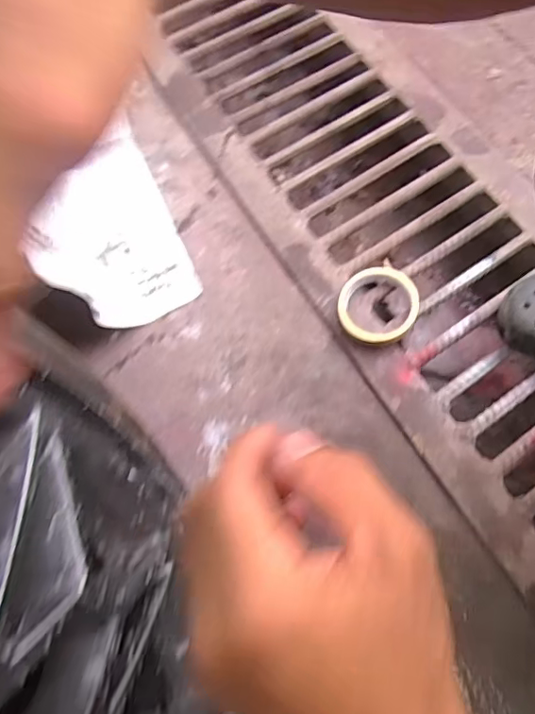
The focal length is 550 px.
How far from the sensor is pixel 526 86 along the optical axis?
2.241 ft

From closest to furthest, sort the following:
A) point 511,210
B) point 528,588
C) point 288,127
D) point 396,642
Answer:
1. point 396,642
2. point 528,588
3. point 511,210
4. point 288,127

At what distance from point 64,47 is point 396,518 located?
17.5cm

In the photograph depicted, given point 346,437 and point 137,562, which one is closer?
point 137,562

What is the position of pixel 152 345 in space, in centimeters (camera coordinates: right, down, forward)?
(-12.5, -2.2, 70.4)

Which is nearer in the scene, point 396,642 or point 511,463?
point 396,642

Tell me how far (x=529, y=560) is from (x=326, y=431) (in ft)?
0.804

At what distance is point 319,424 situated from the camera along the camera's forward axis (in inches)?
24.41

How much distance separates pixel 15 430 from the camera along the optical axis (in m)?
0.395

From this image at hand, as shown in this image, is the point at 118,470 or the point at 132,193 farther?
the point at 132,193

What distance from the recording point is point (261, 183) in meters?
0.725

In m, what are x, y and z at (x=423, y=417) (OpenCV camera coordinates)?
(0.177, 0.062, 0.584)

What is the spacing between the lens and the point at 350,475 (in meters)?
0.214

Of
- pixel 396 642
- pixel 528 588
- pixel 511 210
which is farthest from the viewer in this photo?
pixel 511 210

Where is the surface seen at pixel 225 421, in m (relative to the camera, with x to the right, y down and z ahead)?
(-0.035, 0.065, 0.648)

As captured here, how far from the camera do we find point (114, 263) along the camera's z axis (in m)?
0.756

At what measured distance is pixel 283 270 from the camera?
0.681 meters

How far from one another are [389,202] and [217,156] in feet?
0.829

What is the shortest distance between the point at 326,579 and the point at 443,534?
1.393 feet

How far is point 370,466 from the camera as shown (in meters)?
0.216

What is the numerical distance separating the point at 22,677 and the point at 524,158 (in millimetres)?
709

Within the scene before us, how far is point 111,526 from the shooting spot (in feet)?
1.558
